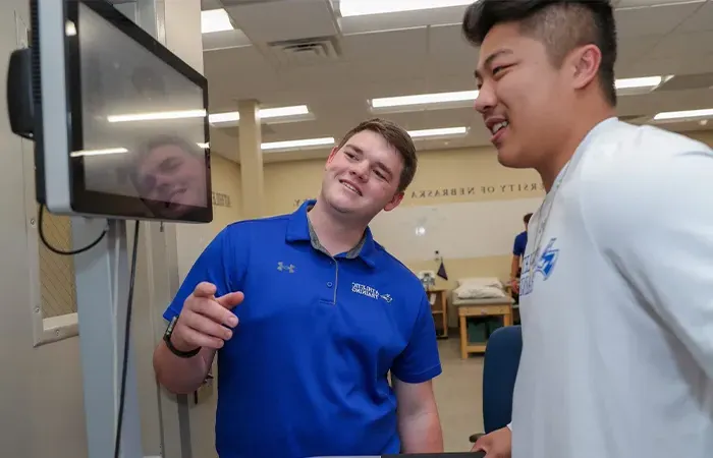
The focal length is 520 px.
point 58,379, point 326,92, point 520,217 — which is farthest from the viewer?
point 520,217

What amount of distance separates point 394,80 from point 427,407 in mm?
3405

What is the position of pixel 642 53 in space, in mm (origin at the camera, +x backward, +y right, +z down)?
(-3916, 2164, -1331)

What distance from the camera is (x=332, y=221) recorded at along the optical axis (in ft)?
4.29

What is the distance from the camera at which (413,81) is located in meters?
4.37

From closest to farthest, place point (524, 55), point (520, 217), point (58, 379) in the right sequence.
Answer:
point (524, 55)
point (58, 379)
point (520, 217)

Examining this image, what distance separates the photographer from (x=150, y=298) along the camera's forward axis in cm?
125

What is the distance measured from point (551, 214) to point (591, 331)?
0.18 metres

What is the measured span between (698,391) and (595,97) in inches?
17.7

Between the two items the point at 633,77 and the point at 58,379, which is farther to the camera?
the point at 633,77

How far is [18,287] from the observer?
3.42 ft

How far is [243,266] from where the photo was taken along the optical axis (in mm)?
1224

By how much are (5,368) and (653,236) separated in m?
1.11

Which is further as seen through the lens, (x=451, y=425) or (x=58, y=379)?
(x=451, y=425)

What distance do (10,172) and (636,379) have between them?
115 cm

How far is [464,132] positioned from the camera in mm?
6602

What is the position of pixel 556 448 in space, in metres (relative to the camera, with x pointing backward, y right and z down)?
(-0.70, 0.27, 0.30)

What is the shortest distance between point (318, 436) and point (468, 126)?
5.59m

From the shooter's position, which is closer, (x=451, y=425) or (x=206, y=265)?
(x=206, y=265)

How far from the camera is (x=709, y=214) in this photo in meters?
0.56

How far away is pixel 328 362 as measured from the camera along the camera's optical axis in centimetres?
116

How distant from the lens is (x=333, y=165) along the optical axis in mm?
1315

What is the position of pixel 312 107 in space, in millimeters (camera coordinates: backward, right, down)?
(-5020, -430, -1182)
